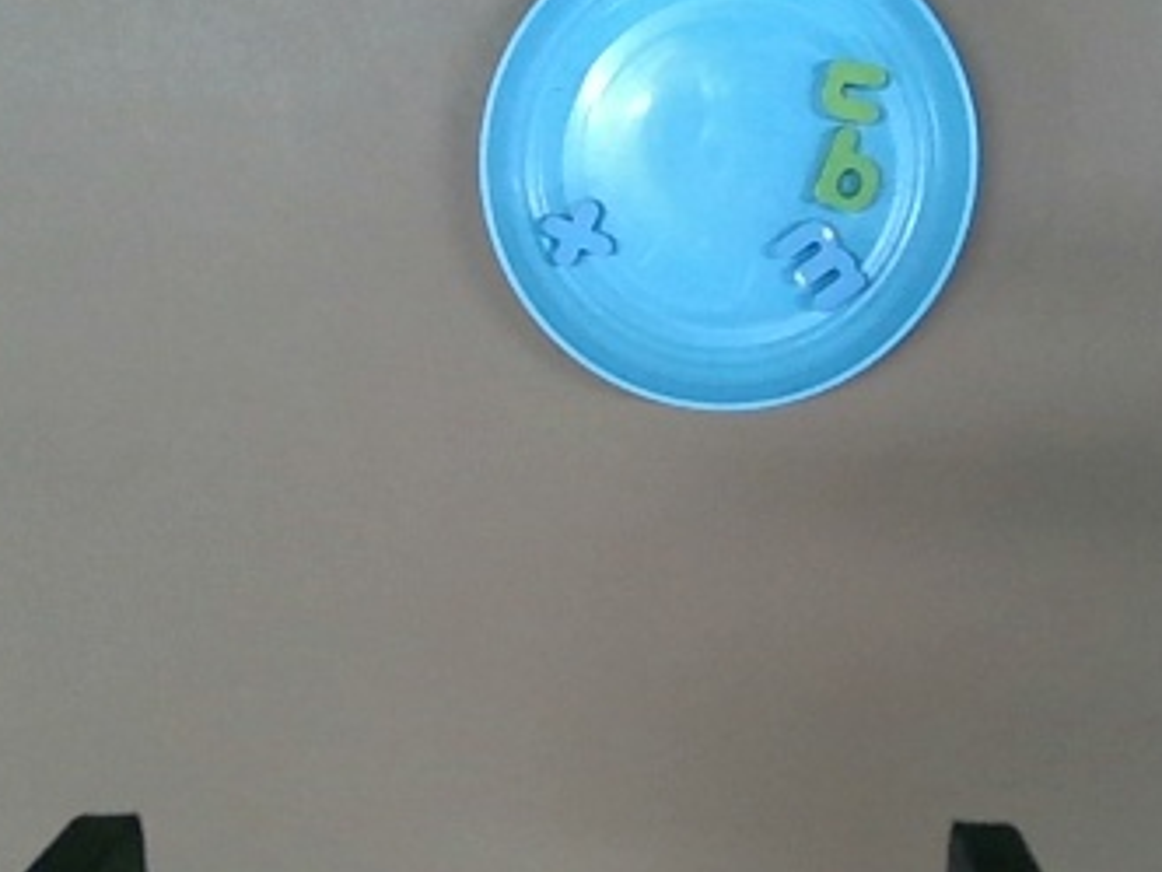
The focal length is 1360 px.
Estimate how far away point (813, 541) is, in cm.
59.8
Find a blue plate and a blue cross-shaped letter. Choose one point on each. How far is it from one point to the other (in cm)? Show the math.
Blue plate: pixel (733, 124), depth: about 56.0 cm
Blue cross-shaped letter: pixel (575, 239), depth: about 56.8 cm
Gap in the image plane: about 8.0 cm
Depth gap = 56.8 - 56.0 = 0.8 cm
Straight-line distance = sqrt(gap in the image plane^2 + depth gap^2) = sqrt(8.0^2 + 0.8^2) = 8.0 cm
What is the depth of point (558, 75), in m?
0.554
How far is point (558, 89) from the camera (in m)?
0.556
